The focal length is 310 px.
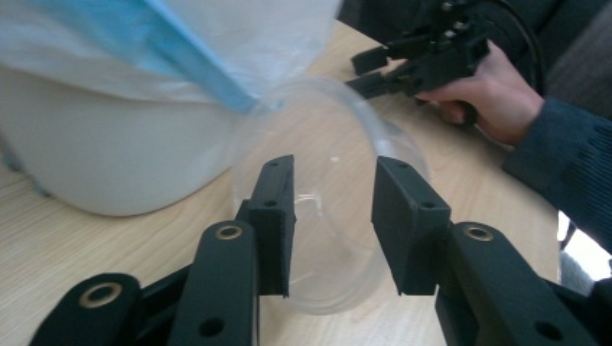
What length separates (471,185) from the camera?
0.988 feet

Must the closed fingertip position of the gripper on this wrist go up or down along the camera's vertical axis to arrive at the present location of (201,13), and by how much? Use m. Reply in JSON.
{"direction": "up", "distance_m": 0.064}

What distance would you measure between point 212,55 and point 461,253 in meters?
0.109

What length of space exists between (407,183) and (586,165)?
290 mm

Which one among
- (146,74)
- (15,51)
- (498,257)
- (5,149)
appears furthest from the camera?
(5,149)

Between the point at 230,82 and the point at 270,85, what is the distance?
3.8 cm

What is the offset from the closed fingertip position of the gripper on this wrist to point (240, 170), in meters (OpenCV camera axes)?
(-0.052, -0.009, 0.090)

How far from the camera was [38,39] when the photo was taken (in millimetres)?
90

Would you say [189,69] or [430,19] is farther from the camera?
[430,19]

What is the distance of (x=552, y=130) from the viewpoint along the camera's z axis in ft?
0.937

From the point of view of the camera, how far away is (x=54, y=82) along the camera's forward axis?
0.357 feet

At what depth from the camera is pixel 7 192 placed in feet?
0.611

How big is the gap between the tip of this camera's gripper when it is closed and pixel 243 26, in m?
0.077

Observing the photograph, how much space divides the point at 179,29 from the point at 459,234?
105 mm

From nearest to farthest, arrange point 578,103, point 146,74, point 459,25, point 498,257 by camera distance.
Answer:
point 498,257
point 146,74
point 459,25
point 578,103

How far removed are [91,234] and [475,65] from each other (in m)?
0.331

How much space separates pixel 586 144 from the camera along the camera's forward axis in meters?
0.277

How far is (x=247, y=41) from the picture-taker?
0.136 metres

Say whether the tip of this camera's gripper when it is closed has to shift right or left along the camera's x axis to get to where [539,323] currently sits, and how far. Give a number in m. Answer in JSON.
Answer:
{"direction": "right", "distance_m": 0.027}

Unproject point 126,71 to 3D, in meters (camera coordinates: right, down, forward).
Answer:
(-0.064, -0.036, 0.110)

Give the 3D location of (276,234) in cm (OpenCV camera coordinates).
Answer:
(-0.7, 1.5, 7.7)

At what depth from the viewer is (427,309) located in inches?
8.14

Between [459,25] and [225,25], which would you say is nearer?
[225,25]

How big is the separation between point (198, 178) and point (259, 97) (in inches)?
2.76

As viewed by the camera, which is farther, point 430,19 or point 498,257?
point 430,19

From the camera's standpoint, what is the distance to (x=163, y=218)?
0.201 metres

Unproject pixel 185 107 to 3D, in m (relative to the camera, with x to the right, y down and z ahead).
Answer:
(-0.057, -0.031, 0.147)
